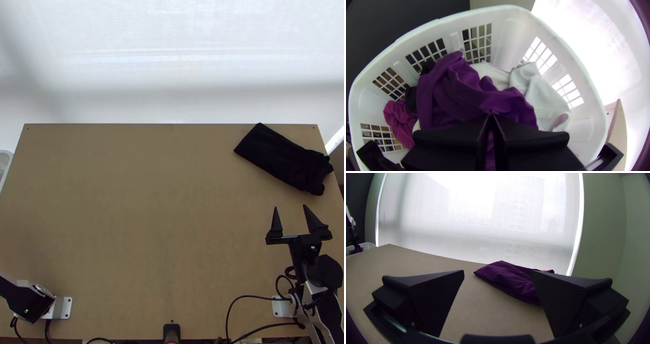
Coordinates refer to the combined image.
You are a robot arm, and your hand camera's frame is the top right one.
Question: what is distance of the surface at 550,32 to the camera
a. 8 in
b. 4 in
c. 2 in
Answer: a

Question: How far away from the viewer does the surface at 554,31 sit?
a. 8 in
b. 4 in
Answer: a

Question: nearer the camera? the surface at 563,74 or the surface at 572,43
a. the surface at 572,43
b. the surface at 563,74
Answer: b

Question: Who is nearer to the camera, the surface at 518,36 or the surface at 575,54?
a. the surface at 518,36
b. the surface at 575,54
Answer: b

